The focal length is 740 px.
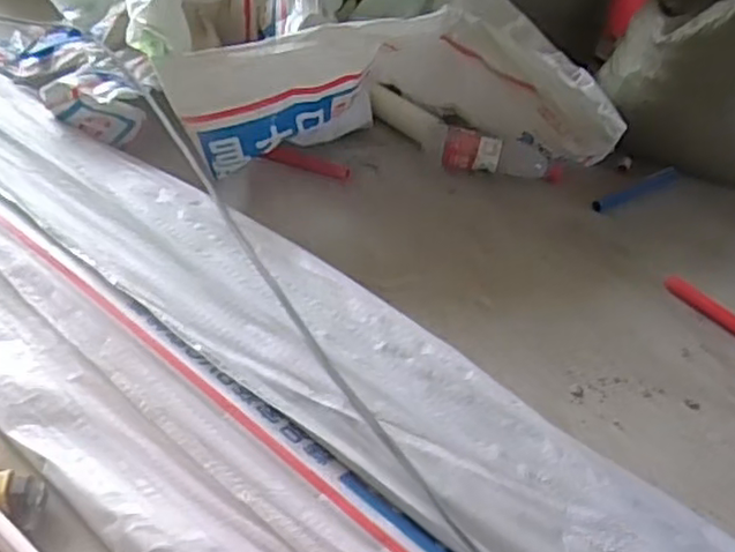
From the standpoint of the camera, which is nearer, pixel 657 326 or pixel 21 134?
pixel 657 326

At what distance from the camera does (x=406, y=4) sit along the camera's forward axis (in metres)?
1.376

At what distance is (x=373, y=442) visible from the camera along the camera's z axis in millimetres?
701

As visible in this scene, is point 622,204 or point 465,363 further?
point 622,204

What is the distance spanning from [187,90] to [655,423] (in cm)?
75.7

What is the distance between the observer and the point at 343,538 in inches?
25.49

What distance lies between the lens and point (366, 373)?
75.6 cm

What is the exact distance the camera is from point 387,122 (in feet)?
4.187

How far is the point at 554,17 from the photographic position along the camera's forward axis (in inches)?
54.27

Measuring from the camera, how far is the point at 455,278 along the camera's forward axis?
3.304ft

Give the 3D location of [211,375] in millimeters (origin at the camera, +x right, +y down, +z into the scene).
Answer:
(-164, 106, 780)

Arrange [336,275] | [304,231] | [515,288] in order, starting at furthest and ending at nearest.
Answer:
[304,231], [515,288], [336,275]

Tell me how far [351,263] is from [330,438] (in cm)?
36.0

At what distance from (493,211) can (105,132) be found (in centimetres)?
60.1

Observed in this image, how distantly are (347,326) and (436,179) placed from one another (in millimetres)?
441

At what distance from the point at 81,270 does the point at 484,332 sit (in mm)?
493

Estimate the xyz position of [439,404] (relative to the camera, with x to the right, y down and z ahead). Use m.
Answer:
(0.070, 0.127, 0.720)

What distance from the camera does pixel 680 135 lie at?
117.2cm

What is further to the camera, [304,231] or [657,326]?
[304,231]

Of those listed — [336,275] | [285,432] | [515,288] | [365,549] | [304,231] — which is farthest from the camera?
[304,231]

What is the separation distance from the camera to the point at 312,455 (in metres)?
0.714

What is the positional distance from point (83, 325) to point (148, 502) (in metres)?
0.250

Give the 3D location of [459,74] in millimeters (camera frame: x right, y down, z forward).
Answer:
(146, -316, 1181)
